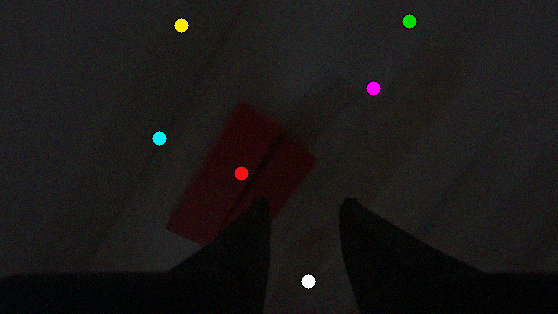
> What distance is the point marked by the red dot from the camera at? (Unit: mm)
180 mm
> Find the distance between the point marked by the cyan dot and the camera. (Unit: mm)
182 mm
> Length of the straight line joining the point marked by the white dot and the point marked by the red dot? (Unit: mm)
108 mm
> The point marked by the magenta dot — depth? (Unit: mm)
194 mm
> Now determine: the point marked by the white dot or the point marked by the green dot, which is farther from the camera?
The point marked by the white dot
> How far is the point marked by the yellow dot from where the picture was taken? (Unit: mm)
167 mm
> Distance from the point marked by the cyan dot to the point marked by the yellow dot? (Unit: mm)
67 mm
